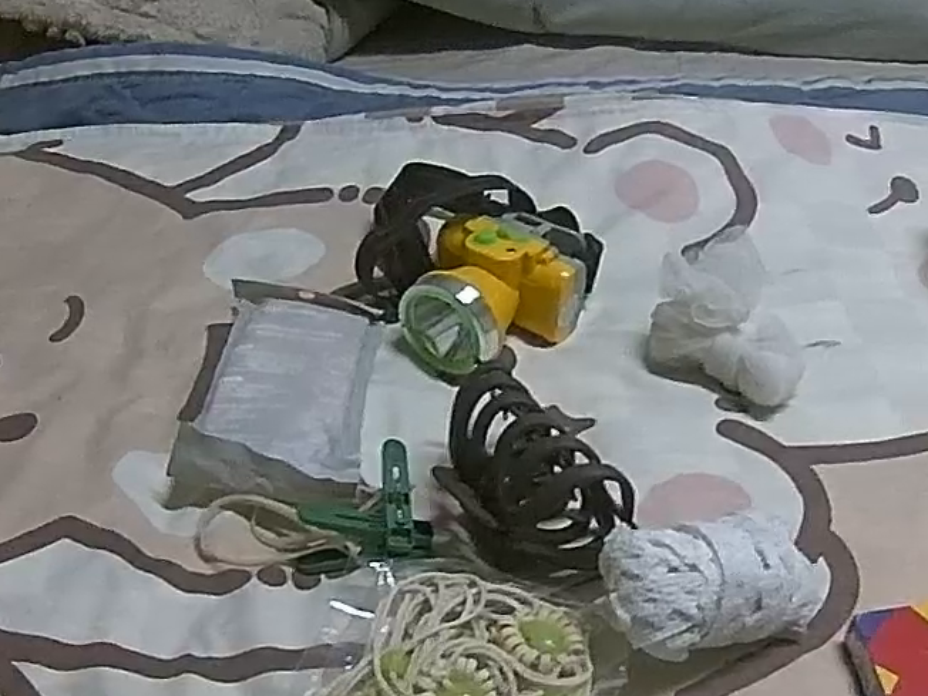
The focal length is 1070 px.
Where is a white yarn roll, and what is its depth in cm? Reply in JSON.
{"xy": [715, 582], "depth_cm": 33.7}
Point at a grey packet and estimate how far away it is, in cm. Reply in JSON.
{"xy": [281, 390], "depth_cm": 44.3}
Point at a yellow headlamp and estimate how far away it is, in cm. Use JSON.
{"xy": [494, 291], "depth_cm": 47.9}
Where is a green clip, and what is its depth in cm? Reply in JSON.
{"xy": [387, 525], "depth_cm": 39.5}
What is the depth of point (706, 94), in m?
0.64
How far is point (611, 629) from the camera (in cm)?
37.6
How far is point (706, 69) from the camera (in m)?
0.72
